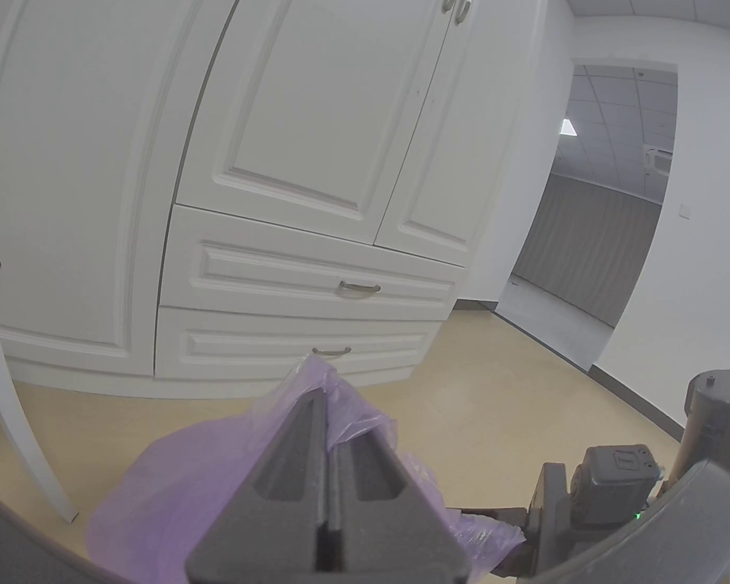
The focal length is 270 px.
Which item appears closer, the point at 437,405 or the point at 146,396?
the point at 146,396

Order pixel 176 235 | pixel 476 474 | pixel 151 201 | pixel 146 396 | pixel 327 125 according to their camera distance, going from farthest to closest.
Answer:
pixel 476 474 > pixel 146 396 > pixel 327 125 > pixel 176 235 > pixel 151 201

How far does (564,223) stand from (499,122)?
660.6 centimetres

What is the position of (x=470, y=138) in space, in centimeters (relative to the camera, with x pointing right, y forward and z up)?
(27.3, 59.6, 37.0)

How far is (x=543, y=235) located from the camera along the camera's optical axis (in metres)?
5.879

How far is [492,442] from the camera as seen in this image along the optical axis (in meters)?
0.808

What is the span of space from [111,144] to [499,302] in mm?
3251

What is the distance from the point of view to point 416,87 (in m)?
0.456

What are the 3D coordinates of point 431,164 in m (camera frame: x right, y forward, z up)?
(0.157, 0.570, 0.282)

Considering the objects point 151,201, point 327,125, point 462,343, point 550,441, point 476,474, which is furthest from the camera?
point 462,343

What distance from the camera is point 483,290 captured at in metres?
2.113

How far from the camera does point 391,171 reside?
1.713 feet

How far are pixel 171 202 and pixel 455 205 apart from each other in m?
0.638

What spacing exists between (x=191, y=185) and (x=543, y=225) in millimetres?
7264

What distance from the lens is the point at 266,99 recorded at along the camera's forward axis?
13.14 inches

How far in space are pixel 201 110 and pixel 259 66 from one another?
11.2 centimetres

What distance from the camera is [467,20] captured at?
0.431 meters

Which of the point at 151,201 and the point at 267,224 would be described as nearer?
the point at 151,201

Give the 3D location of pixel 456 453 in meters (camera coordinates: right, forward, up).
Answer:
(0.268, 0.720, -0.460)

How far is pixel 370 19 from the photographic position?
1.116 feet

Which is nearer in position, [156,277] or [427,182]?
[156,277]

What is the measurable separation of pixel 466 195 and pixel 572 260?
262.78 inches

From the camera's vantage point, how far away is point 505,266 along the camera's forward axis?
2.144m
